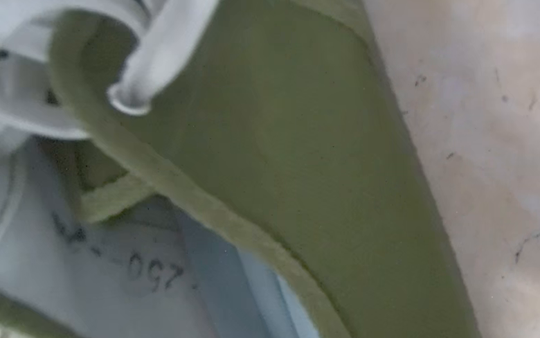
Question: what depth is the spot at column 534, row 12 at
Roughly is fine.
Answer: Maybe 13 cm.

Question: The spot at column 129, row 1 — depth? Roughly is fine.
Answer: Roughly 11 cm from the viewpoint.

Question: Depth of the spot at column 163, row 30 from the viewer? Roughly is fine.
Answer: It's 10 cm away.

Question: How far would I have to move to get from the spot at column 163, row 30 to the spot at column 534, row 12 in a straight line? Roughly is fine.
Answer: Estimated: 10 cm.

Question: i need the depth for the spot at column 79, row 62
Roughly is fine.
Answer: I'd estimate 11 cm.

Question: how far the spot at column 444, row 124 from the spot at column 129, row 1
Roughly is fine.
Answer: Best guess: 9 cm.

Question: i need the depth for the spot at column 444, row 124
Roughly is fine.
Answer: Its depth is about 14 cm.

